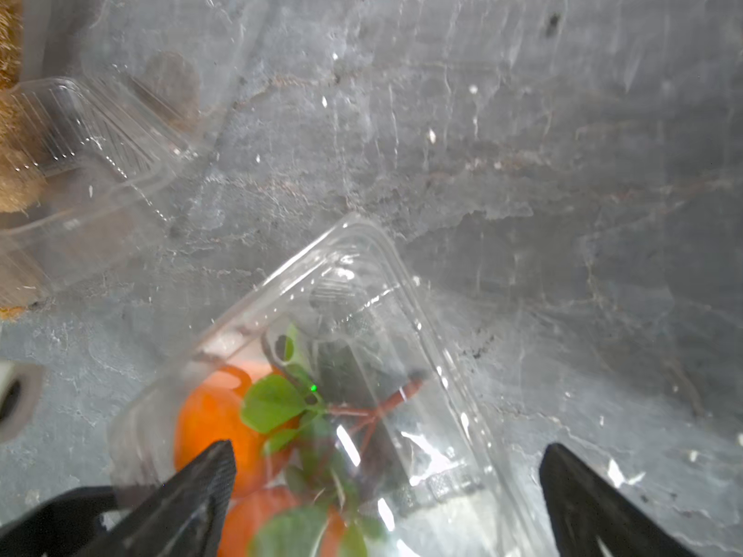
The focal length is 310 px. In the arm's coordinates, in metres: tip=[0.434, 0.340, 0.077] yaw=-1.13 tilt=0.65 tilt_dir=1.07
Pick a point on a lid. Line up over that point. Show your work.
Lid: at (164, 53)
Going straight down, the gripper lands at: (442, 400)
Error right in the image ≈ -0.212 m
Error up in the image ≈ 0.216 m
Image right, in the arm's axes = (cos(yaw), sin(yaw)) = (cos(-1.13), sin(-1.13)) = (0.427, -0.904)
Image up, in the arm's axes = (-sin(yaw), cos(yaw)) = (0.904, 0.427)
Move = error right * image right + error up * image up = -0.212 * (0.427, -0.904) + 0.216 * (0.904, 0.427) = (0.105, 0.284) m
Target = tip + move = (0.434, 0.340) + (0.105, 0.284) = (0.539, 0.624) m
Length of the move = sqrt(0.105^2 + 0.284^2) = 0.303 m
Already lined up (within 0.02 m)? 0.303 >= 0.02, so no
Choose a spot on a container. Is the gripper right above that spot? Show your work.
Container: at (421, 494)
Going straight down, the gripper lands at: (442, 400)
Error right in the image ≈ -0.010 m
Error up in the image ≈ -0.043 m
Image right, in the arm's axes = (cos(yaw), sin(yaw)) = (cos(-1.13), sin(-1.13)) = (0.427, -0.904)
Image up, in the arm's axes = (-sin(yaw), cos(yaw)) = (0.904, 0.427)
Move = error right * image right + error up * image up = -0.010 * (0.427, -0.904) + (-0.043) * (0.904, 0.427) = (-0.043, -0.009) m
Target = tip + move = (0.434, 0.340) + (-0.043, -0.009) = (0.391, 0.331) m
Length of the move = sqrt((-0.043)^2 + (-0.009)^2) = 0.044 m
Lined up (within 0.02 m)? 0.044 >= 0.02, so no
